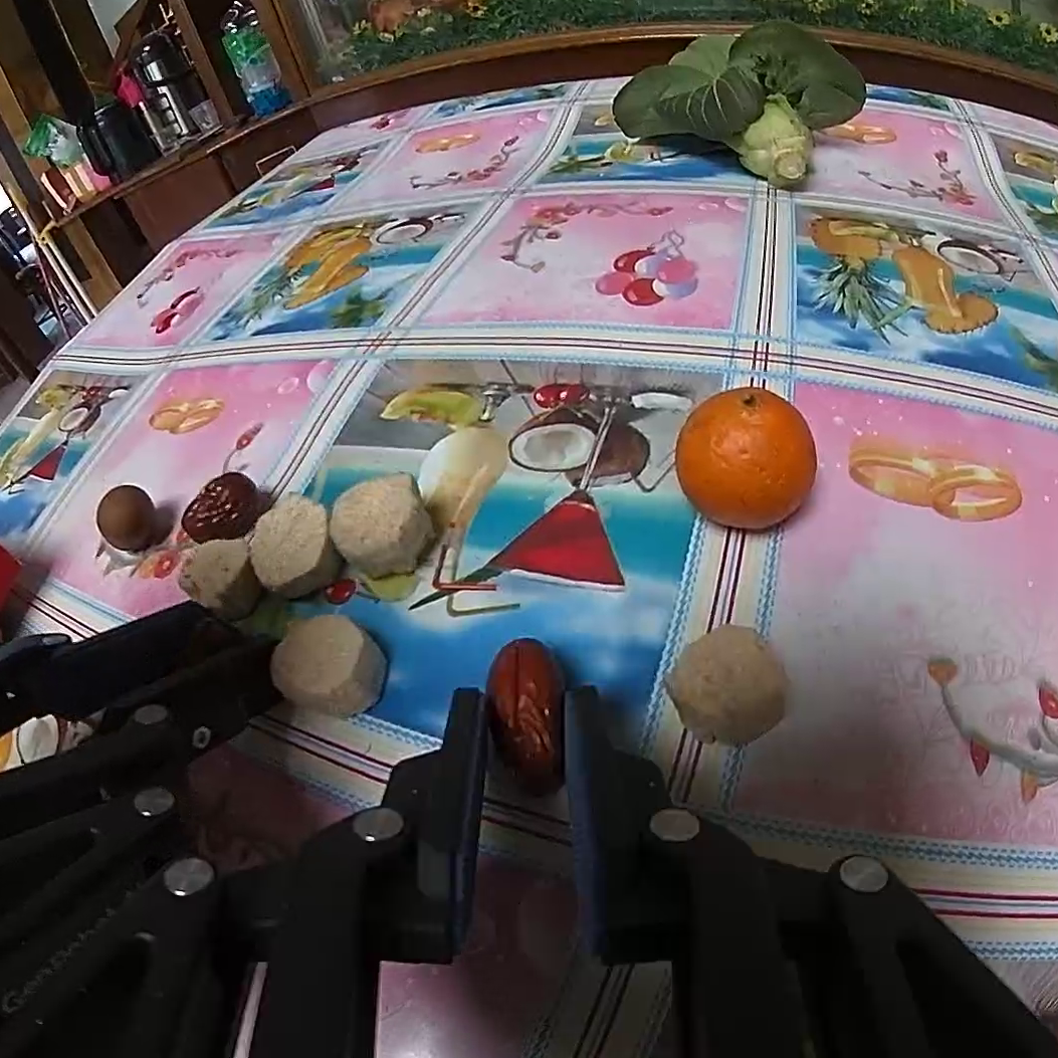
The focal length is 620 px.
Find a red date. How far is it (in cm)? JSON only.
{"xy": [523, 711], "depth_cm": 11.6}
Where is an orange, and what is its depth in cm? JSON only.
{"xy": [747, 458], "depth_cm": 12.5}
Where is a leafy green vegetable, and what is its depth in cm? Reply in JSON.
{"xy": [747, 96], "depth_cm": 23.1}
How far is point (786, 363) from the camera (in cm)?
17.5
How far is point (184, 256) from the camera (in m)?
0.376
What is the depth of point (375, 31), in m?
0.940
